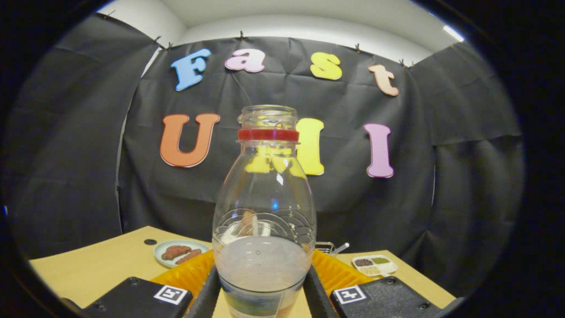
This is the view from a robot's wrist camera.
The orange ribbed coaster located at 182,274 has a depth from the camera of 7.5 centimeters.
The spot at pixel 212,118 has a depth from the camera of 77.9 centimeters.
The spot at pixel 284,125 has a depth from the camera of 9.0 centimeters.
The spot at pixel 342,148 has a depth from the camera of 75.8 centimeters.
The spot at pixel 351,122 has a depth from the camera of 79.6 centimeters.
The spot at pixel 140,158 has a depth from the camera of 70.3 centimeters.
